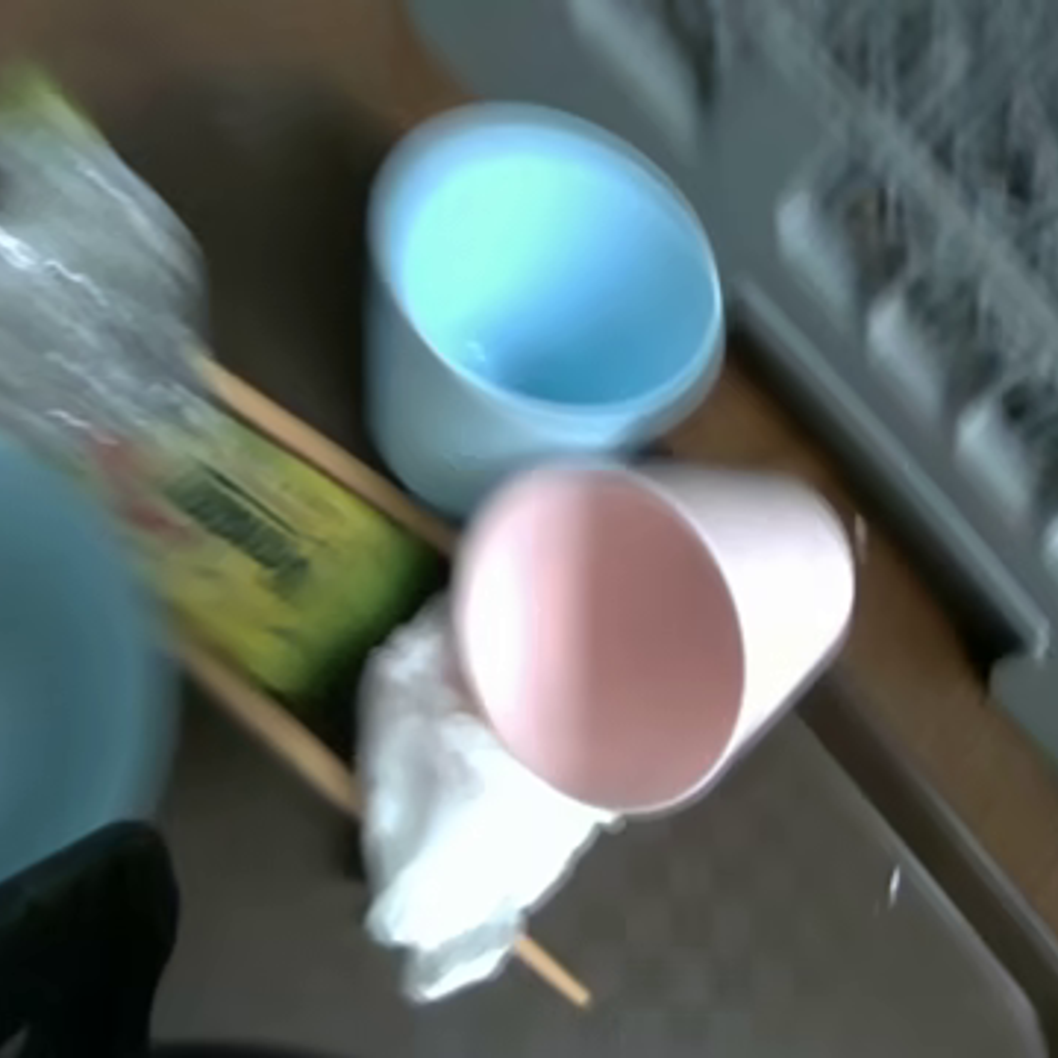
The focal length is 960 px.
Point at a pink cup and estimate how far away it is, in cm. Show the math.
Pixel: (656, 583)
Endpoints: (456, 639), (839, 639)
Apparent size = 839 - 456 = 383 px
True size ≈ 8.7 cm
Distance from the camera = focal length × true size / apparent size = 960 × 8.7 / 383 = 21.8 cm
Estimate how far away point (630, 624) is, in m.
0.207
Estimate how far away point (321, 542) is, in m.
0.242
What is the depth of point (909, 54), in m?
0.403
